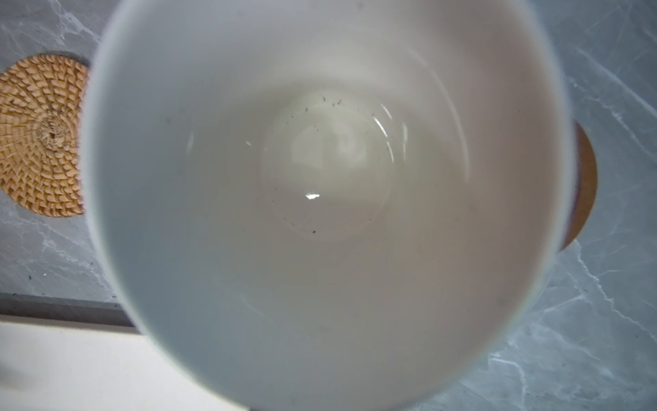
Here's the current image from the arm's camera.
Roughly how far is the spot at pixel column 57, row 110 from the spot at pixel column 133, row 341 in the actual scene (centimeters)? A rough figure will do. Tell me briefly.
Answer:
Best guess: 17 cm.
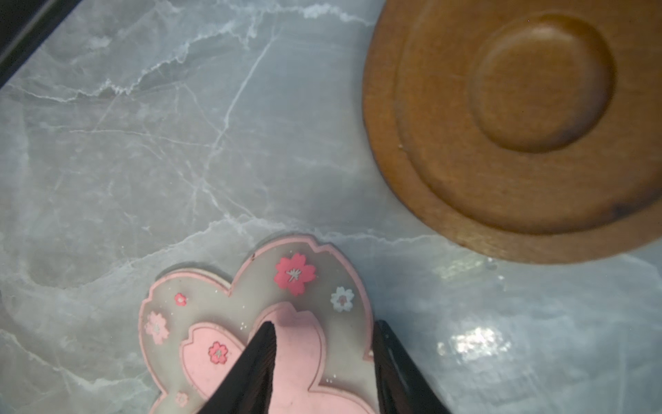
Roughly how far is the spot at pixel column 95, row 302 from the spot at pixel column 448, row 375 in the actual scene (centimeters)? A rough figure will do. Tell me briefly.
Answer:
Best guess: 18 cm.
